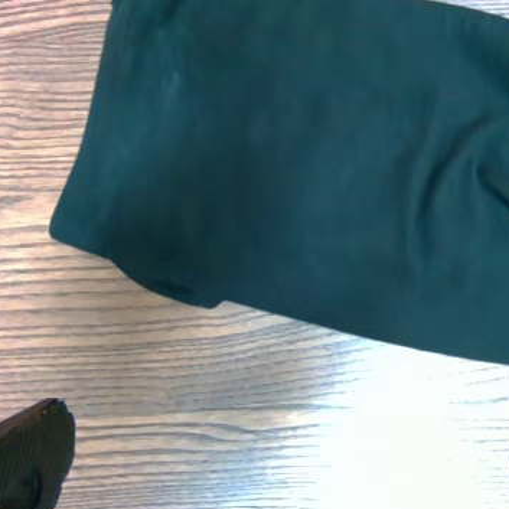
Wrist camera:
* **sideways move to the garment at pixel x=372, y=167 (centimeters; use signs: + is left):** -4.0
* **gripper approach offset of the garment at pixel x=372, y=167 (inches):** 6.9
